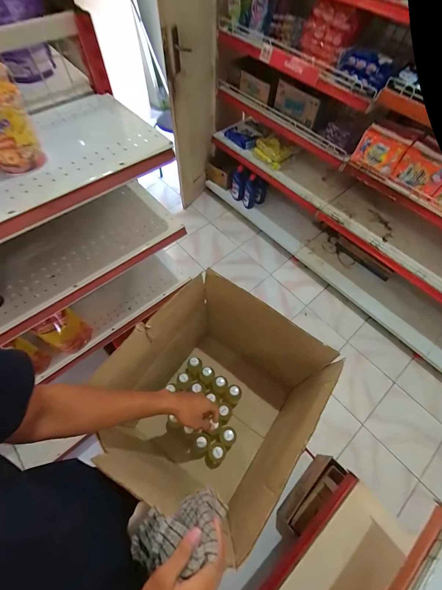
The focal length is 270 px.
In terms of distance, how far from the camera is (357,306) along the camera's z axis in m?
1.613

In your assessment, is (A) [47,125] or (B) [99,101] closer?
(A) [47,125]

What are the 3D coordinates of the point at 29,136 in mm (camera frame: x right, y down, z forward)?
(-331, -275, 461)

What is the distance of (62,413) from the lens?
384mm

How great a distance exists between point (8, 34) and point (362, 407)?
1.754 metres

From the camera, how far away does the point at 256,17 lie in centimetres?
118.9

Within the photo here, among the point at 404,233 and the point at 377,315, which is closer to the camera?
the point at 404,233

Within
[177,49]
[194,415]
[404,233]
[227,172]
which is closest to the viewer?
[194,415]

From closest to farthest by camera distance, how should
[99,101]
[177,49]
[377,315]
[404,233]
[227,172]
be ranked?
[99,101]
[177,49]
[404,233]
[377,315]
[227,172]

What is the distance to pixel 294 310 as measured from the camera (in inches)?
63.17

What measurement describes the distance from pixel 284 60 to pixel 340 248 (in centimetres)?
100.6

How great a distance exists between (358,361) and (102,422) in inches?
55.90

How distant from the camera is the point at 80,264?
69.9 cm

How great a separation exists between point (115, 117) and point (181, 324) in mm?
537

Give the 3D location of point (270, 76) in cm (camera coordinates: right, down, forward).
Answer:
(22.9, -101.2, 123.6)

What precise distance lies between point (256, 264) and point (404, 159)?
0.937 metres

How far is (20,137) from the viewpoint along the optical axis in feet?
1.473

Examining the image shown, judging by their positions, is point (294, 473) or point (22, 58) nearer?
point (22, 58)

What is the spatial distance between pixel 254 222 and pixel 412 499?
66.63 inches

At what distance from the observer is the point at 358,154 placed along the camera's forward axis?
1.160 metres

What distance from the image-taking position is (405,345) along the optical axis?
1481 mm

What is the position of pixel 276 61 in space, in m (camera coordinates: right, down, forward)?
(0.245, -1.033, 1.180)

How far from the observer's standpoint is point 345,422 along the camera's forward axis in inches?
47.82
